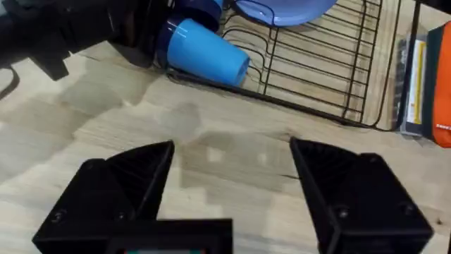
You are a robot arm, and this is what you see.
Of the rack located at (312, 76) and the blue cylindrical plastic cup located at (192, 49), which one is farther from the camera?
The rack

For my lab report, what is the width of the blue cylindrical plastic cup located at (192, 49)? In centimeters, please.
6.5 centimeters

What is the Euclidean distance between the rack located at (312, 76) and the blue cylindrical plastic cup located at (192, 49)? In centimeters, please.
24.2 centimeters

